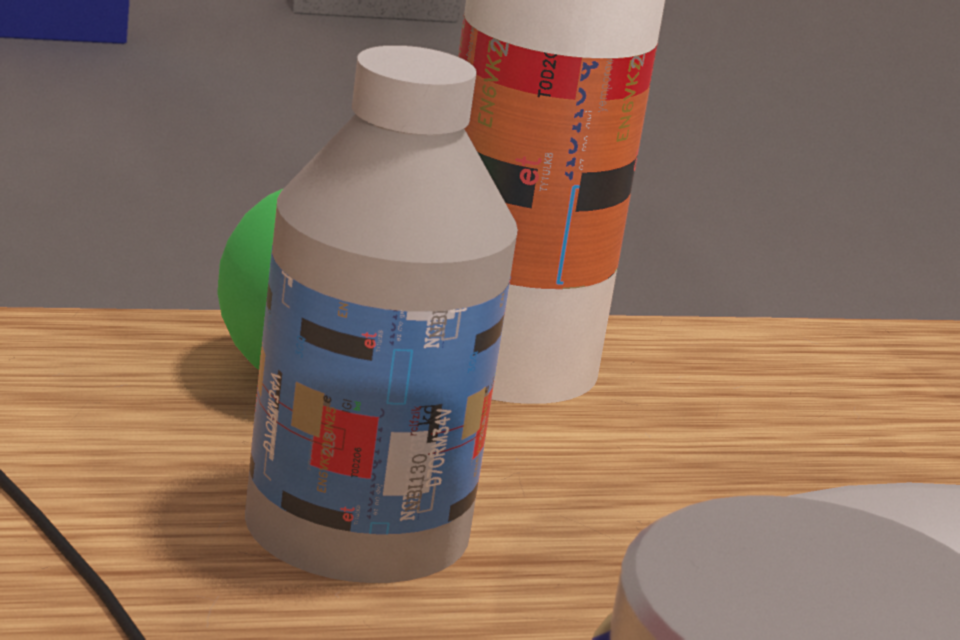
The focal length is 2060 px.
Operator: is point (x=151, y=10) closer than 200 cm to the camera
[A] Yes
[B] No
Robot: B
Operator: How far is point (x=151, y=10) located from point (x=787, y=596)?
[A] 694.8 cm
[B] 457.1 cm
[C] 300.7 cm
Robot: C
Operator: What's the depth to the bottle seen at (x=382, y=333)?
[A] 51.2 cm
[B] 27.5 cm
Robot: A
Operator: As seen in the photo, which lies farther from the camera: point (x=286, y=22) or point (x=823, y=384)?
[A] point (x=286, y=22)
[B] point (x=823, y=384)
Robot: A
